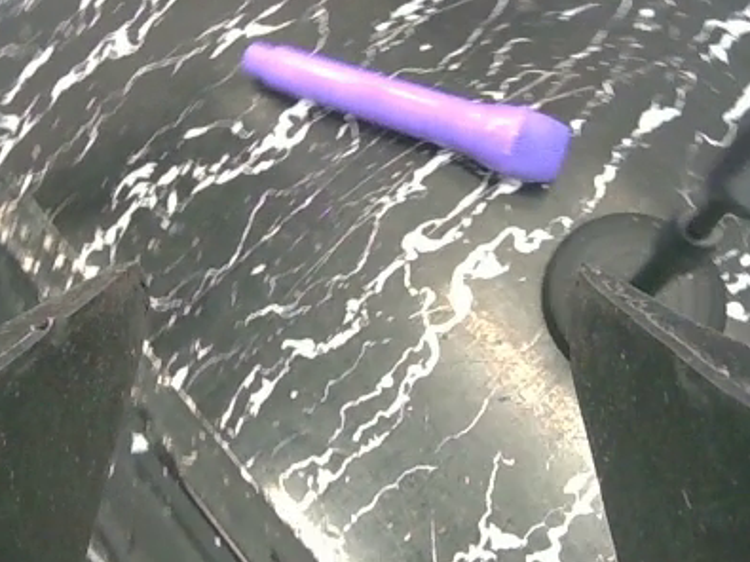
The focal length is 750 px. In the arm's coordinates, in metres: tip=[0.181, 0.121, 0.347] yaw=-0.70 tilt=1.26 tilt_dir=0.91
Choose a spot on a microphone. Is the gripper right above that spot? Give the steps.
Microphone: at (409, 107)
Going straight down, the gripper lands at: (426, 424)
Error right in the picture ≈ -0.004 m
Error up in the picture ≈ 0.200 m
Picture right, in the arm's axes = (cos(yaw), sin(yaw)) = (cos(-0.70), sin(-0.70)) = (0.765, -0.644)
Picture up, in the arm's axes = (-sin(yaw), cos(yaw)) = (0.644, 0.765)
Move = error right × picture right + error up × picture up = -0.004 × (0.765, -0.644) + 0.200 × (0.644, 0.765) = (0.126, 0.156) m
Goal = tip + move = (0.181, 0.121) + (0.126, 0.156) = (0.307, 0.277) m
Length of the move = √(0.126² + 0.156²) = 0.201 m
Lined up (within 0.02 m)? 0.201 ≥ 0.02, so no
